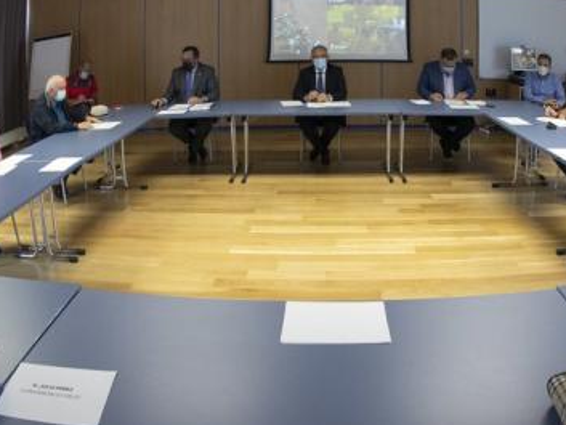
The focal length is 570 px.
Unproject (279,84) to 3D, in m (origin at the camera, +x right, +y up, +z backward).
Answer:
(-0.03, 2.01, -8.93)

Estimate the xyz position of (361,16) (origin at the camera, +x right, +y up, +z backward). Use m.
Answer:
(1.21, 2.98, -8.55)

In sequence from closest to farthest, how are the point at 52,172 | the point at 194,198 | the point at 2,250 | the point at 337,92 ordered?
the point at 52,172 → the point at 2,250 → the point at 194,198 → the point at 337,92

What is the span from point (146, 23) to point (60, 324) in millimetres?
7877

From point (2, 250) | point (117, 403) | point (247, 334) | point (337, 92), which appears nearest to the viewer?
point (117, 403)

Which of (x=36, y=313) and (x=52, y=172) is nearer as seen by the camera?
(x=36, y=313)

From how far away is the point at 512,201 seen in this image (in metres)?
5.35

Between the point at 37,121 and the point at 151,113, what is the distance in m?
1.30

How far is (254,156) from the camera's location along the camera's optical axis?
24.7ft

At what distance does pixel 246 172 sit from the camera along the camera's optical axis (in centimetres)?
649

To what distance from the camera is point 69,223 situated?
17.3 feet

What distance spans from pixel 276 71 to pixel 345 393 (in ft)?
25.8

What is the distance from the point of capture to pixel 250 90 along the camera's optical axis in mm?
9013

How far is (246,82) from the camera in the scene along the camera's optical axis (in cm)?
898

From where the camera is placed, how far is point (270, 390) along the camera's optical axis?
154 centimetres

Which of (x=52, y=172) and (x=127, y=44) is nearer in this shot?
(x=52, y=172)

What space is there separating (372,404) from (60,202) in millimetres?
5039

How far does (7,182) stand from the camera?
3822 millimetres

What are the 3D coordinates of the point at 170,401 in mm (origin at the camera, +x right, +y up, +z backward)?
(-282, -484, -1513)

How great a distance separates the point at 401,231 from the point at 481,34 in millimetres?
5288

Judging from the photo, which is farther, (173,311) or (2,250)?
(2,250)

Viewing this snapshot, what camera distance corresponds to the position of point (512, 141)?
7840 mm

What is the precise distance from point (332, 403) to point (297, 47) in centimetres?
788
